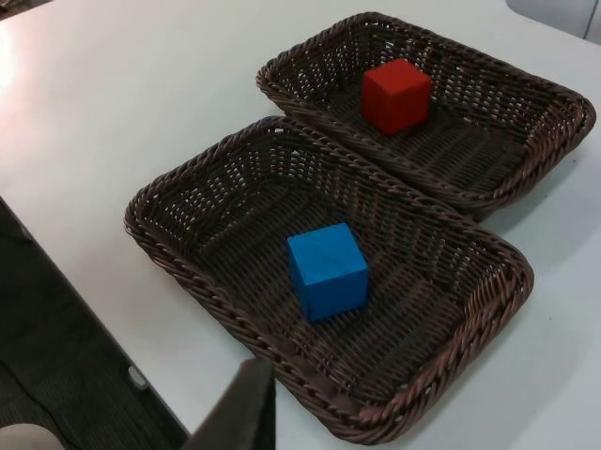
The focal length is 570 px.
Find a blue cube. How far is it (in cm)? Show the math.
Position in the image: (327, 269)
Opposite edges: (315, 230), (343, 313)
Apparent size = √((343 − 315)² + (313 − 230)²) = 88 px
Real size ≈ 7.0 cm
Depth = focal length × real size / apparent size = 570 × 7.0 / 88 = 45.3 cm
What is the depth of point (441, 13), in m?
0.793
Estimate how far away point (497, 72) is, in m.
0.577
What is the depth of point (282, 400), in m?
0.418
